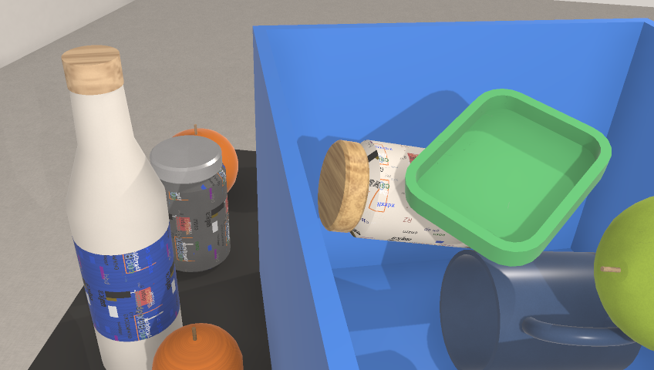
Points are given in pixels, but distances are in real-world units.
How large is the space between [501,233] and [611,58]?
0.224 meters

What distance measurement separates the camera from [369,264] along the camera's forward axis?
1.780 ft

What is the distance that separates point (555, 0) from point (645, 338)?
4843 millimetres

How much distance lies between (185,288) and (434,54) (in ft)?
0.911

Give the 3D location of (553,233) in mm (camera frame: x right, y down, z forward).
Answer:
(120, 26, 323)

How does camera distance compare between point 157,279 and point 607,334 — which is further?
point 157,279

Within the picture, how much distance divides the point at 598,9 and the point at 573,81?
4.544 metres

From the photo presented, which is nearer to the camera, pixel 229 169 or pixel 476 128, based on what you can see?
pixel 476 128

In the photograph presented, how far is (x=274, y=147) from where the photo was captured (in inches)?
12.06

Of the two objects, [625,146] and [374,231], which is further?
[625,146]

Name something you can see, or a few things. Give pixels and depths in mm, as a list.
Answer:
- mug (523, 312): 355 mm
- jar (194, 200): 484 mm

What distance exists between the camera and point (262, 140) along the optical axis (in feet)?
1.275

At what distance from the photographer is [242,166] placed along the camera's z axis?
683mm

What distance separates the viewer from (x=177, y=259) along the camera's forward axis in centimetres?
51.7

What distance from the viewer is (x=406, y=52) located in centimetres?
43.8

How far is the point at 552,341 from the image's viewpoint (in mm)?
332

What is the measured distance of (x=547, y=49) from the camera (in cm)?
45.6

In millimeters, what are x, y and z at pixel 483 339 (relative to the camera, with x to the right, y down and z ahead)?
(109, 107, 424)
